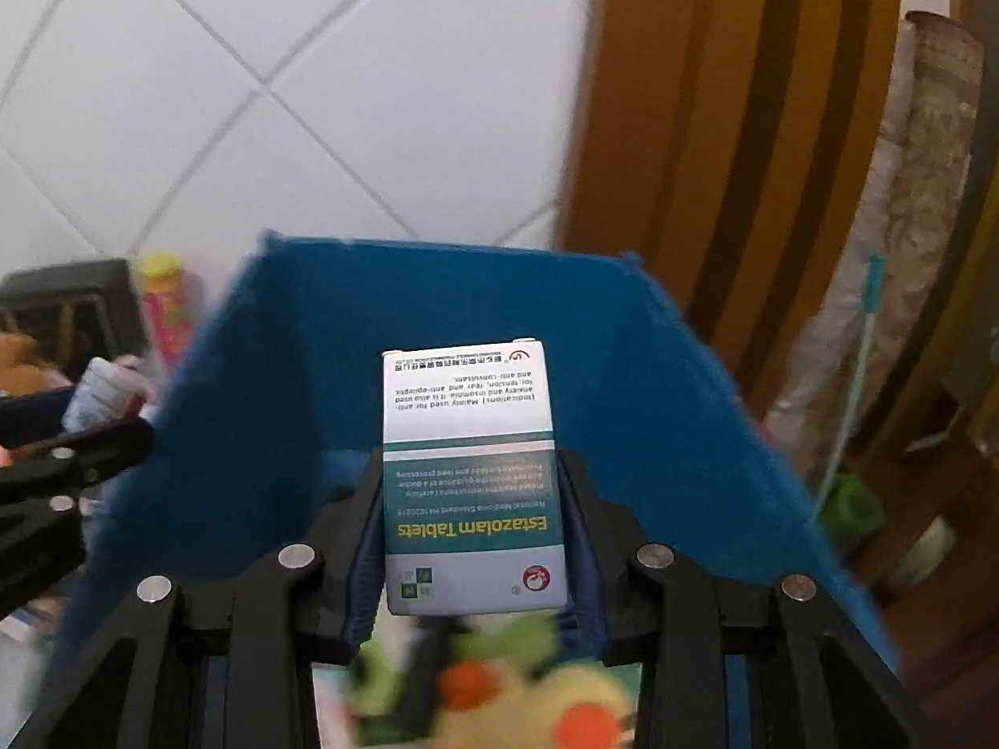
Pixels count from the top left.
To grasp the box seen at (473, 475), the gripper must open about 36 millimeters.
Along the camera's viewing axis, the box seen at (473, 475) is 96 millimeters out.
